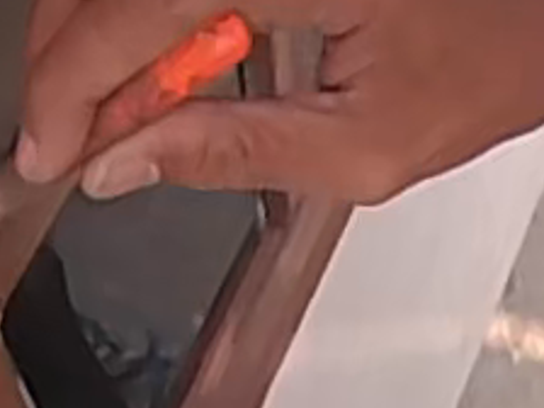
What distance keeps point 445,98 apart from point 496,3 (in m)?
0.02

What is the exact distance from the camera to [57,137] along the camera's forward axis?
26.3 centimetres

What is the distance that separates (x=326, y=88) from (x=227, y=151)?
26mm

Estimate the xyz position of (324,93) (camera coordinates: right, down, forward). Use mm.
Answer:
(10, -22, 287)

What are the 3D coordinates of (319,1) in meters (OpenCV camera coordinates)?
(0.009, -0.037, 0.260)

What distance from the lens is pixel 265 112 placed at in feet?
0.92

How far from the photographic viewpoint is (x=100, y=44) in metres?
0.25

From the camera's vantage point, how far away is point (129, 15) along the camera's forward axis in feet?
0.83

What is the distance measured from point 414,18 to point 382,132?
0.03m

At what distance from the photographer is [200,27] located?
0.837 feet

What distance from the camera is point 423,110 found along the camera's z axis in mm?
287

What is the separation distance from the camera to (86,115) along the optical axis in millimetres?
261

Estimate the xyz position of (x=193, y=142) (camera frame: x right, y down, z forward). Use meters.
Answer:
(-0.015, -0.012, 0.274)

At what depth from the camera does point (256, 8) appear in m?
0.26

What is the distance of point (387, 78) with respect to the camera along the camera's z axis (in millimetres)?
283
